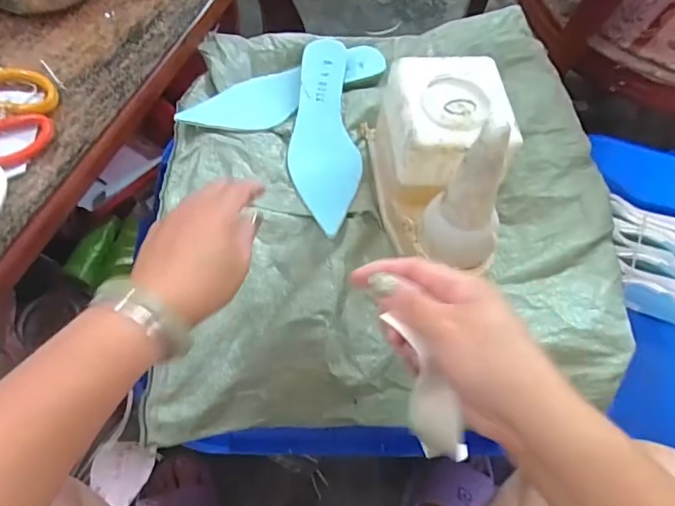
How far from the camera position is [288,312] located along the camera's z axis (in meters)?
0.459

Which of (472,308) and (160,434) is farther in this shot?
(160,434)

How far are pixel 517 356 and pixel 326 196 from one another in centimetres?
29.0

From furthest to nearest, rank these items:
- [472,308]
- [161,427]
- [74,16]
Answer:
[74,16], [161,427], [472,308]

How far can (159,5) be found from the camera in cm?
55.4

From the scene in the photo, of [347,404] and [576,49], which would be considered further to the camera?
[576,49]

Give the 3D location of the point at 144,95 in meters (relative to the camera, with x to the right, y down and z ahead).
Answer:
(-0.205, -0.167, 0.526)

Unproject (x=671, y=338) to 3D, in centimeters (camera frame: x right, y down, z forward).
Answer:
(58.3, 15.0, 92.3)

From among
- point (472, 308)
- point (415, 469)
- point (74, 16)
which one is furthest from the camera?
point (415, 469)

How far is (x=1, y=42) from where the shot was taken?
19.81 inches

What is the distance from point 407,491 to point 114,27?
0.723m

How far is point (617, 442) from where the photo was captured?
260mm

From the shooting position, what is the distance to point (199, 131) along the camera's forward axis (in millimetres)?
544

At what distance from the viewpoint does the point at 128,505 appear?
27.29 inches

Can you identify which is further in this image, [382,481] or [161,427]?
[382,481]

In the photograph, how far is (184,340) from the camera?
1.058 feet

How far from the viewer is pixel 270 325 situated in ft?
1.523

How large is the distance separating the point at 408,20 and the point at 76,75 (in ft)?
3.308

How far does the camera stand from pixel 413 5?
1318 millimetres

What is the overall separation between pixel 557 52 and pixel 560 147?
368mm

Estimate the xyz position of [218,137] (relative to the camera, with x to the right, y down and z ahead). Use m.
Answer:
(-0.130, -0.125, 0.543)

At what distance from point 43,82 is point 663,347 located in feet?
3.347

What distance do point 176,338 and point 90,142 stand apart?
256 millimetres
